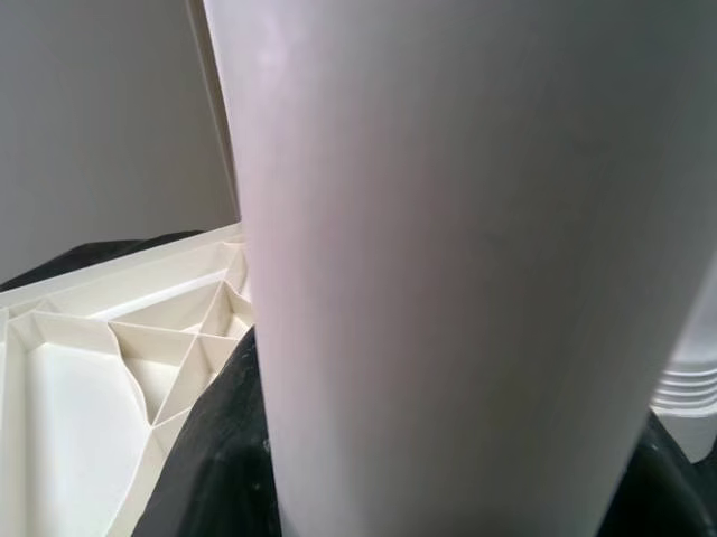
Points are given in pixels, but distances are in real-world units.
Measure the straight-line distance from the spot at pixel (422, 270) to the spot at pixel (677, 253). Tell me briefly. 30 mm or so.
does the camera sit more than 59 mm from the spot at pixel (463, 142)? No.
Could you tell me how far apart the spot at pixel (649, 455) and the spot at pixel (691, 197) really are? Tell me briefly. Best guess: 38 mm.
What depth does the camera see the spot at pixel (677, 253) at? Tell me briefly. About 52 mm.
